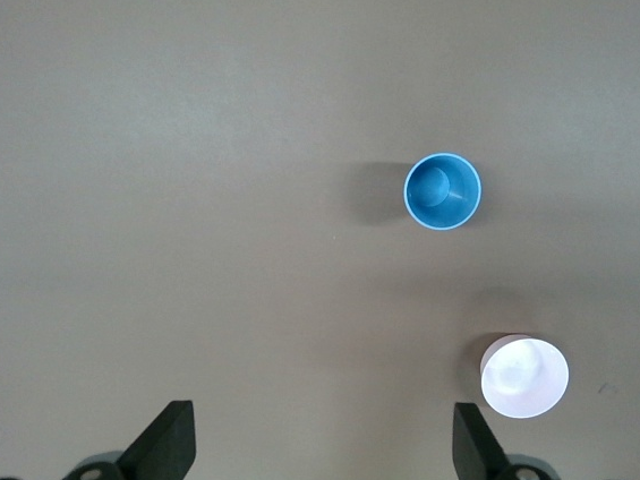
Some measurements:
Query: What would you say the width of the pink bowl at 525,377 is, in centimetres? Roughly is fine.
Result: Best guess: 12 centimetres.
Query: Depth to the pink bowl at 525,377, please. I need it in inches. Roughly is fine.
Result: That's 25 inches.
